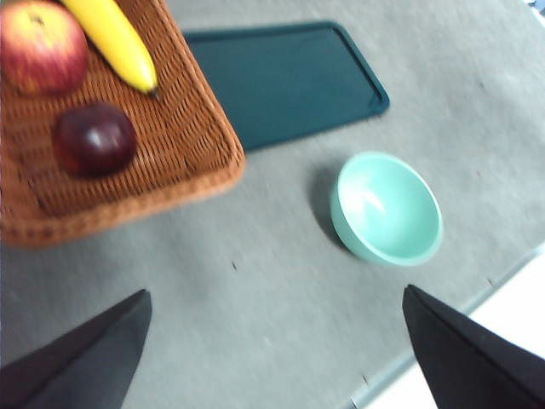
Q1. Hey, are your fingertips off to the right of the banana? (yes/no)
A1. yes

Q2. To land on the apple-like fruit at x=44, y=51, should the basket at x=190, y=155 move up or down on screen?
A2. up

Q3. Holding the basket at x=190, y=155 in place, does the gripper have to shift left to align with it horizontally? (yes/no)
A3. yes

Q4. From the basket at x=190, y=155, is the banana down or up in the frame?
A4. up

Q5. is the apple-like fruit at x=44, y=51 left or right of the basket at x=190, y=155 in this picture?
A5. left

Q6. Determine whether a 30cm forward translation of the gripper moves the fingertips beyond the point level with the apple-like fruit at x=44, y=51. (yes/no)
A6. yes

